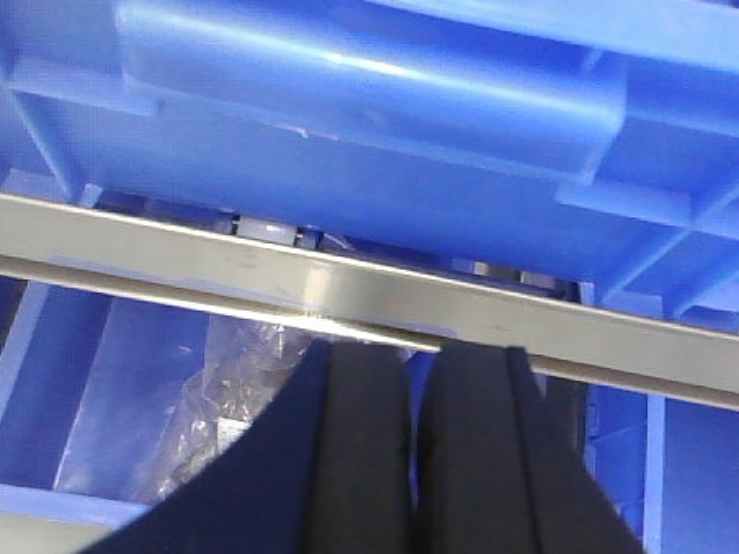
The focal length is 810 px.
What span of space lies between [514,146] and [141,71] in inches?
3.34

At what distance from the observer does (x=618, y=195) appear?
226mm

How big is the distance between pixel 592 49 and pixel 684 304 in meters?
0.15

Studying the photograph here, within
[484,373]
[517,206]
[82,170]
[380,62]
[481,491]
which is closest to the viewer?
[481,491]

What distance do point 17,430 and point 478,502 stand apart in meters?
0.66

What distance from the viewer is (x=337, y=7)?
0.17 meters

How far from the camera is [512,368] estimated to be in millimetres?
111

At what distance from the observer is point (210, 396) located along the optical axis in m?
0.80

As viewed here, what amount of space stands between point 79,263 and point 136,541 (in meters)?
0.28

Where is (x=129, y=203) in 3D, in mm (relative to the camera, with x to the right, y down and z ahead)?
(-89, -28, 304)

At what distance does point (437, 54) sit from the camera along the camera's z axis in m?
0.17

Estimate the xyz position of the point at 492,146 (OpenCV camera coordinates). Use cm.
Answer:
(2.8, -3.0, 18.3)

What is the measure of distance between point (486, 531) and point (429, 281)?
0.714 feet

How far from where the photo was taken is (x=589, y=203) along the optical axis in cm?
22.6

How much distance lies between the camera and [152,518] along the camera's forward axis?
7.8 cm

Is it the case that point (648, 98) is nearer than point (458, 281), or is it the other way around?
point (648, 98)

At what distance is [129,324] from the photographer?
2.740 feet

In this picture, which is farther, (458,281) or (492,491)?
(458,281)

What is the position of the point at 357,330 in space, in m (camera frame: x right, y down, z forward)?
(-0.005, 0.023, 0.346)

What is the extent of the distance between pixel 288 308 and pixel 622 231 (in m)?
0.15

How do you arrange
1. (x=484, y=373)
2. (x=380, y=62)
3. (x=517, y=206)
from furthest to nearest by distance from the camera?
(x=517, y=206) → (x=380, y=62) → (x=484, y=373)

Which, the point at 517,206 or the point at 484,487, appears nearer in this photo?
the point at 484,487

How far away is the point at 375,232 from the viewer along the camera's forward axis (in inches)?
11.66
